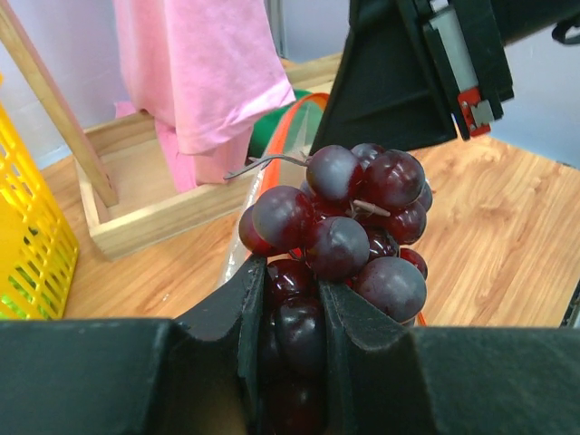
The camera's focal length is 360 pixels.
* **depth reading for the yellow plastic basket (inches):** 14.0
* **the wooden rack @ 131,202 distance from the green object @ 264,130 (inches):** 8.5
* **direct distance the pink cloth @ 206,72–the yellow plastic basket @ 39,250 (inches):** 10.1
